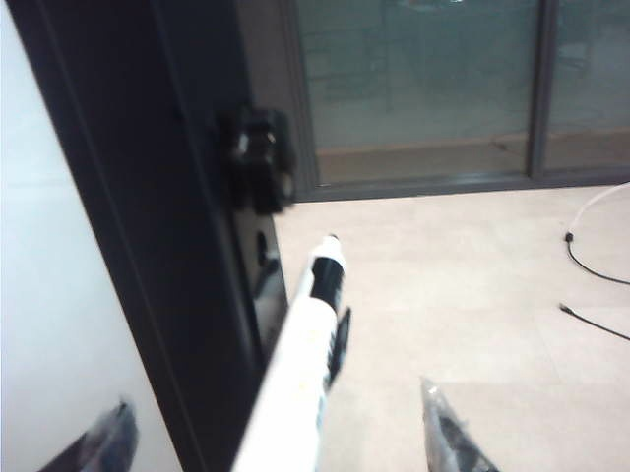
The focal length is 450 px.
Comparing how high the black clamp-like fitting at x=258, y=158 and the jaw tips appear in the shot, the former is higher.
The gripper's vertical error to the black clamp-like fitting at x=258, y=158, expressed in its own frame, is 4.9 centimetres up.
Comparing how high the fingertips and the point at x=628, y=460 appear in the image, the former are higher.
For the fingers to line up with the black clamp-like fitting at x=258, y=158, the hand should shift 0.4 centimetres to the left.
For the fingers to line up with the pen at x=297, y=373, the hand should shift 0.4 centimetres to the right.
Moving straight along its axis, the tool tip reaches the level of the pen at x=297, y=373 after 0.7 centimetres.
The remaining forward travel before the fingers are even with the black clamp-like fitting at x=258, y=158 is 2.0 centimetres.
